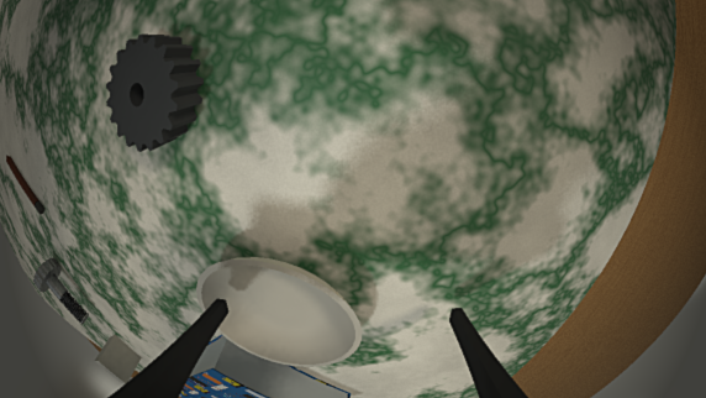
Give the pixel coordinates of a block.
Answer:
(117,359)

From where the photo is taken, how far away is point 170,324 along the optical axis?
0.17 m

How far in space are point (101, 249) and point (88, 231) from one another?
1.9cm

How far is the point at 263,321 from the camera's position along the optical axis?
13.5 centimetres

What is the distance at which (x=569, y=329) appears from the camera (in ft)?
3.52

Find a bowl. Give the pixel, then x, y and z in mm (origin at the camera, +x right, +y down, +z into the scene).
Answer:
(280, 312), at (-40, 61, 129)

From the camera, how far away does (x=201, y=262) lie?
0.407ft

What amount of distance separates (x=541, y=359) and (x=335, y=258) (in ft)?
6.66

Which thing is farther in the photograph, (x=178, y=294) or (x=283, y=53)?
(x=178, y=294)

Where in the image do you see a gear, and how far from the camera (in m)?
(159, 90), 0.068 m

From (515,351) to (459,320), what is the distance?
0.367 feet

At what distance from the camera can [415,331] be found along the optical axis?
136mm

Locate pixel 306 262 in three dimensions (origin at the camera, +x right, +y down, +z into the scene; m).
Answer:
(-0.021, 0.029, 0.116)

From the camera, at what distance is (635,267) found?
0.84m

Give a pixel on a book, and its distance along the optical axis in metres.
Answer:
[265, 389], 0.139 metres

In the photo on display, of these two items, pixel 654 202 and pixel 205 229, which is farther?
pixel 654 202

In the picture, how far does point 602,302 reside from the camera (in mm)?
963

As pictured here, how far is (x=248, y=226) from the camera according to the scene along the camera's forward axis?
0.360 ft

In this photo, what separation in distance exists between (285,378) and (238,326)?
0.223 feet

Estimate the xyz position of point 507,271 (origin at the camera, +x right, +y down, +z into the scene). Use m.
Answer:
(0.078, 0.036, 0.111)

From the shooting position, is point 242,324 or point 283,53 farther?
point 242,324
